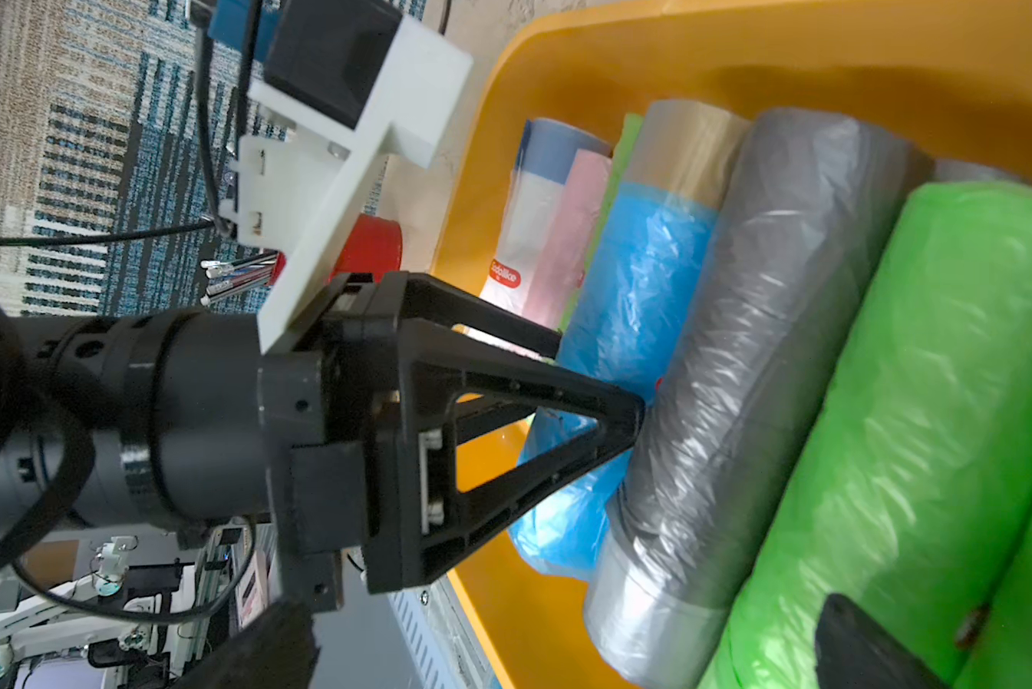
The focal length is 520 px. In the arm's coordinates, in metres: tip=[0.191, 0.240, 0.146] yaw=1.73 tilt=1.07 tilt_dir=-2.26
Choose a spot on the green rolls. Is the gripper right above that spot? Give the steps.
Green rolls: at (952, 426)
Where the gripper would land: (743, 579)
Gap right in the picture ≈ 0.051 m
Gap up in the picture ≈ 0.032 m
Picture right, in the arm's axes = (cos(yaw), sin(yaw)) = (cos(1.73), sin(1.73)) = (-0.159, 0.987)
Picture up, in the arm's axes = (-sin(yaw), cos(yaw)) = (-0.987, -0.159)
Move = gap right × picture right + gap up × picture up = 0.051 × (-0.159, 0.987) + 0.032 × (-0.987, -0.159) = (-0.040, 0.045) m
Target = tip + move = (0.191, 0.240) + (-0.040, 0.045) = (0.151, 0.285) m
Length of the move = √((-0.040)² + 0.045²) = 0.060 m
Lined up (within 0.02 m)? 0.060 ≥ 0.02, so no
